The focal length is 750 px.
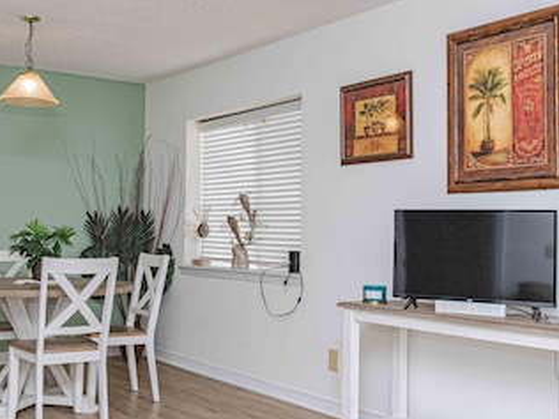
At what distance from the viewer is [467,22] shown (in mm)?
3905

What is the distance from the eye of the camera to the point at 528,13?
361cm

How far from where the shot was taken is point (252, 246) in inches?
224

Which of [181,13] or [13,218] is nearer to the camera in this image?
[181,13]

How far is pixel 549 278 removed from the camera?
129 inches

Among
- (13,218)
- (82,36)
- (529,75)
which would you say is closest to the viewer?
(529,75)

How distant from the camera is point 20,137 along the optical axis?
6.12 metres

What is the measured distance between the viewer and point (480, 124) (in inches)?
150

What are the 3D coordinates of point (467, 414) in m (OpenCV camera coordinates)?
(0.92, 1.01, 3.80)

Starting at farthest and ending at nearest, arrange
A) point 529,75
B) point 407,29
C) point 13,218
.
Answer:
1. point 13,218
2. point 407,29
3. point 529,75

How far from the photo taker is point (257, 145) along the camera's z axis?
566 cm

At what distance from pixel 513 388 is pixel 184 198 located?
3374mm

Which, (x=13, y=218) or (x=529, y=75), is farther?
(x=13, y=218)

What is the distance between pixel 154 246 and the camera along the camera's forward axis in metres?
6.50

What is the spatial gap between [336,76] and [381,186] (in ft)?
2.67

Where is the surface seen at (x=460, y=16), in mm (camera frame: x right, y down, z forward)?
(934, -1001, 3939)

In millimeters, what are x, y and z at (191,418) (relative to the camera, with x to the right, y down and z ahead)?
(-522, 1233, 4430)

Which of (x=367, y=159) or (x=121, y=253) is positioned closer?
(x=367, y=159)

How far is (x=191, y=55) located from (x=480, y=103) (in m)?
2.59

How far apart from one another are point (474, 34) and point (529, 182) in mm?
822

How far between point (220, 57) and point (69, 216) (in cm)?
194

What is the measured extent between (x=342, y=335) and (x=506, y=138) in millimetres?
1354

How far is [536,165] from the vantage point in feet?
11.7
